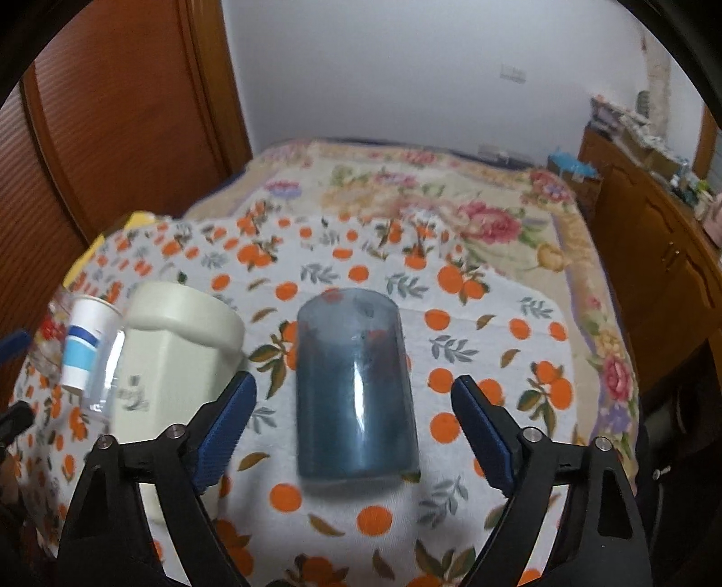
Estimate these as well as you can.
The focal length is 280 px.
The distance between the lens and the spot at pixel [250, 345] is 21.0cm.
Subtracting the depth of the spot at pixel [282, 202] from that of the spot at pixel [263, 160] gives 24.4cm.
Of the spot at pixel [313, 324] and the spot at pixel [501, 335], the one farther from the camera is the spot at pixel [501, 335].
